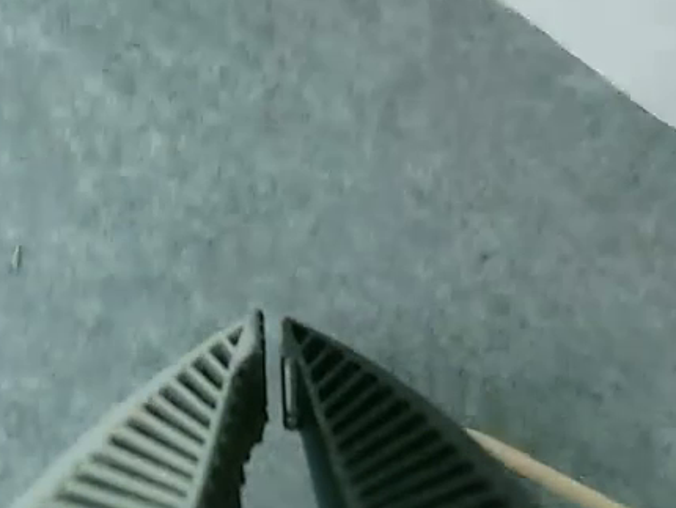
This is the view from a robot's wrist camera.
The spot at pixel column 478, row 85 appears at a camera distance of 30.5 cm.
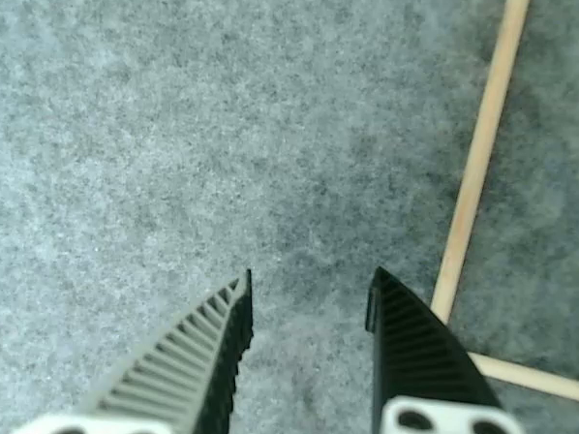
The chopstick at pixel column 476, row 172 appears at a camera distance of 11.4 cm.
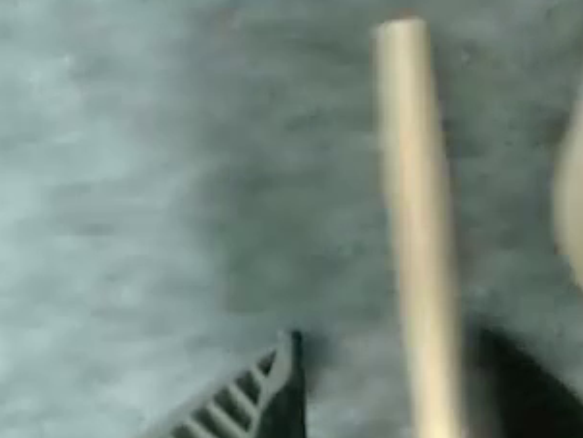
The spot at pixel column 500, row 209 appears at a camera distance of 11.6 cm.
